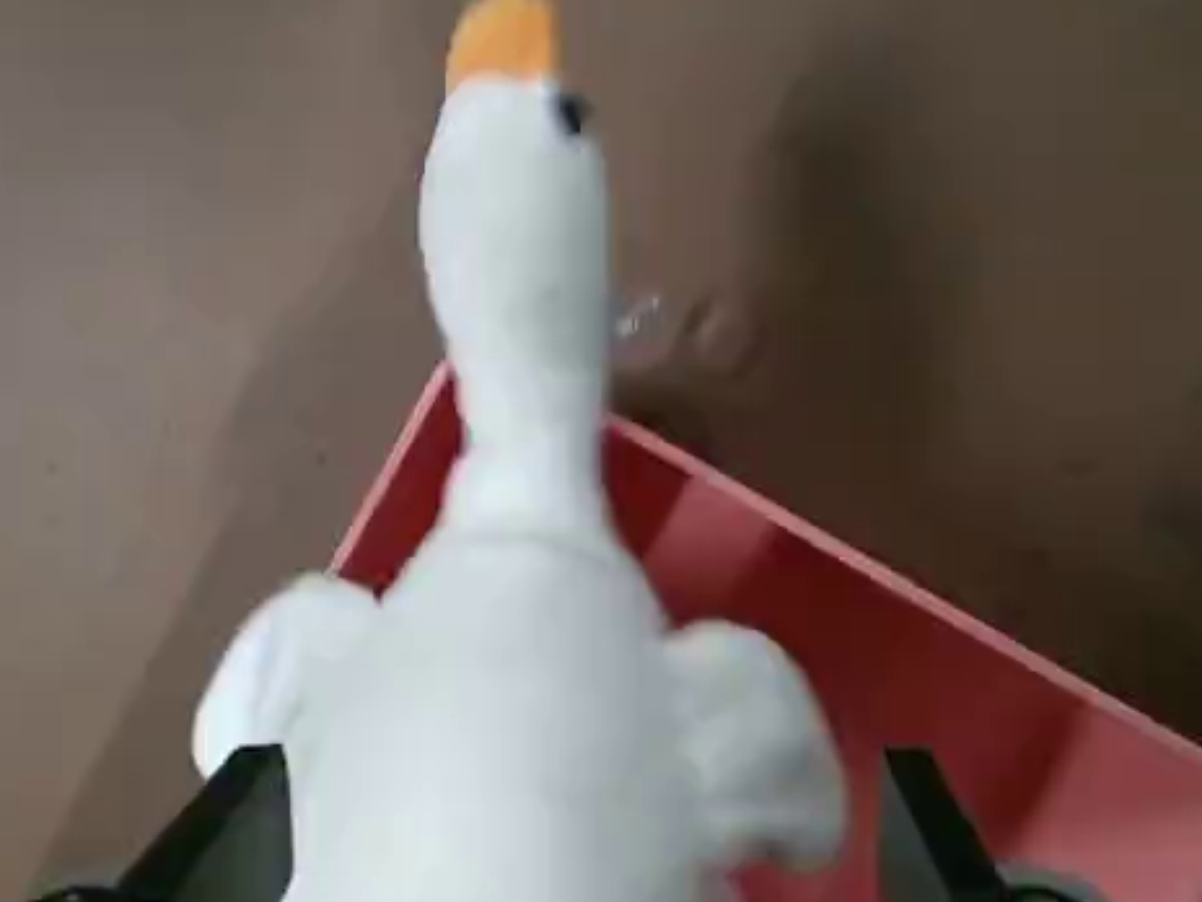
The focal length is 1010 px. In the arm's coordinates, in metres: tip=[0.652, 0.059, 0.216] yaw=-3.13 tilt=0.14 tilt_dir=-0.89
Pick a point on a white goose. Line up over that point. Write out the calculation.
White goose: pixel (501, 688)
Going straight down, the gripper lands at: (627, 670)
Error right in the image: about -0.024 m
Error up in the image: about -0.001 m
Image right, in the arm's axes = (cos(yaw), sin(yaw)) = (cos(-3.13), sin(-3.13)) = (-1.000, -0.012)
Image up, in the arm's axes = (-sin(yaw), cos(yaw)) = (0.012, -1.000)
Move = error right * image right + error up * image up = -0.024 * (-1.000, -0.012) + (-0.001) * (0.012, -1.000) = (0.024, 0.001) m
New position = tip + move = (0.652, 0.059) + (0.024, 0.001) = (0.676, 0.060) m
Length of the move = sqrt(0.024^2 + 0.001^2) = 0.024 m
Lined up already (within 0.02 m)? 0.024 >= 0.02, so no
